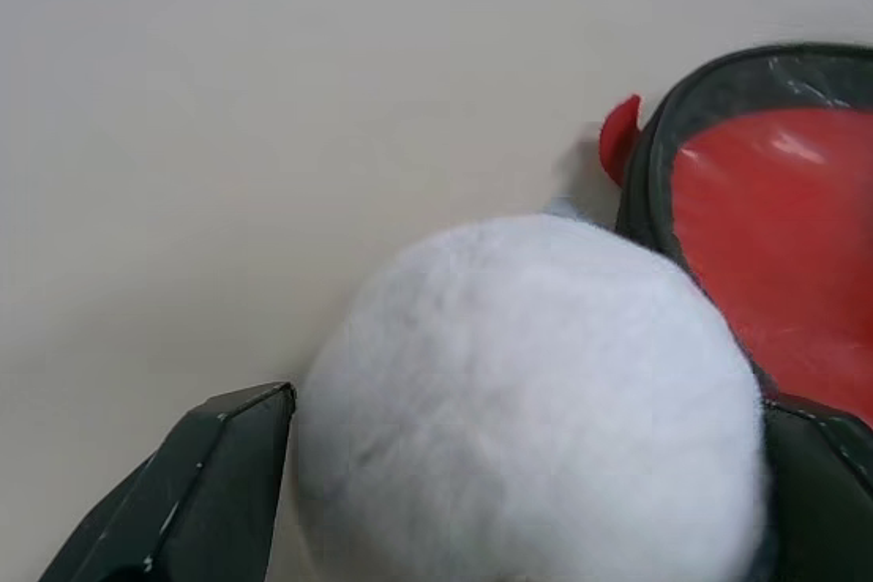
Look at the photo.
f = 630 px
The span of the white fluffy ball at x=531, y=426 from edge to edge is 2.5 in.
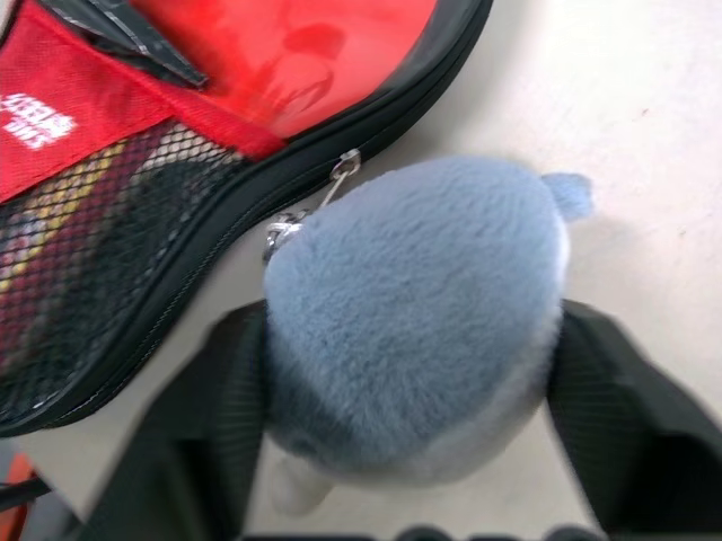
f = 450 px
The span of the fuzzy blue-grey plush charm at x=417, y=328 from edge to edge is 2.1 in.
